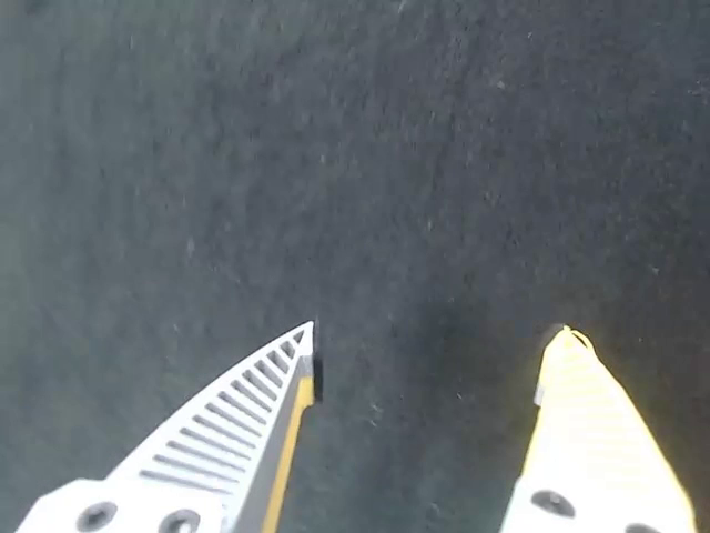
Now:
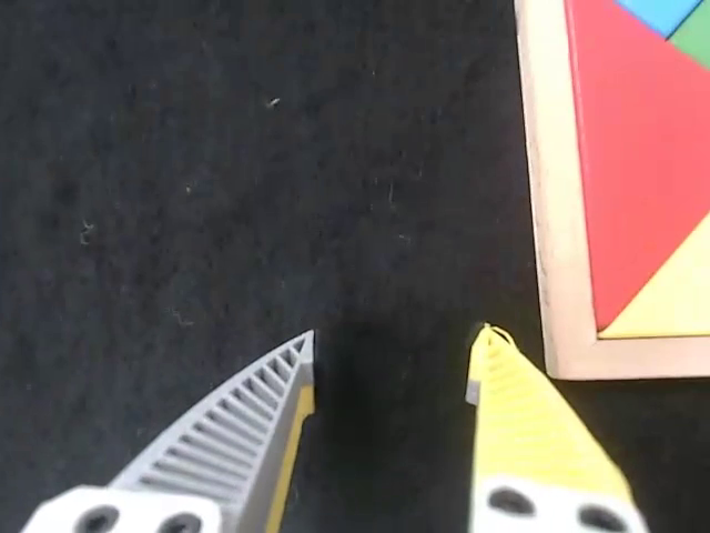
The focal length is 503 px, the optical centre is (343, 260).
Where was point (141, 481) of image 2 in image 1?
on the gripper
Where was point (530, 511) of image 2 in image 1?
on the gripper
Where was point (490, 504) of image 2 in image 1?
on the gripper
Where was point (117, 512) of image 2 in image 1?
on the gripper
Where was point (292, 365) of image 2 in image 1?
on the gripper
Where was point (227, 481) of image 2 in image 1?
on the gripper
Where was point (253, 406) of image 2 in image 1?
on the gripper
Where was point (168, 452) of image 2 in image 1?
on the gripper
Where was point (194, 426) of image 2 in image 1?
on the gripper
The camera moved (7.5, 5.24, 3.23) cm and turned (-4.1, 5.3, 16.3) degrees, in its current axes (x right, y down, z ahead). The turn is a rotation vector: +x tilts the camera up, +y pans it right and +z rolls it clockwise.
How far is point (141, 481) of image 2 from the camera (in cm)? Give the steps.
Match in image 1: it moves with the camera, so can't triangulate
Depth ≈ 8.0 cm
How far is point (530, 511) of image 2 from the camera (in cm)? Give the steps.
Match in image 1: it moves with the camera, so can't triangulate
Depth ≈ 7.1 cm
